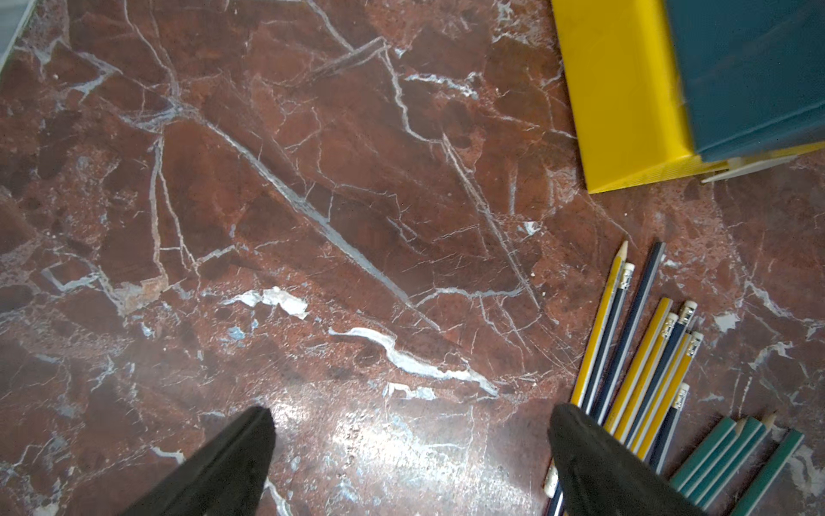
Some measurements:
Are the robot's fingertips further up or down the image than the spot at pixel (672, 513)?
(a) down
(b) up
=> b
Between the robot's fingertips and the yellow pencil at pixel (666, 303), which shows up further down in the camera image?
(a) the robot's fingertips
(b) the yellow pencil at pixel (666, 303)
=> a
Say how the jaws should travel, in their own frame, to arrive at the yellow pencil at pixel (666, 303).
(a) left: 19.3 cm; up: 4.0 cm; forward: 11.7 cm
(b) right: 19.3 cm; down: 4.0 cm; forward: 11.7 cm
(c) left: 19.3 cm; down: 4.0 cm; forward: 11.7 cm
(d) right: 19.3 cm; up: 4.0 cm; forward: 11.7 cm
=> b
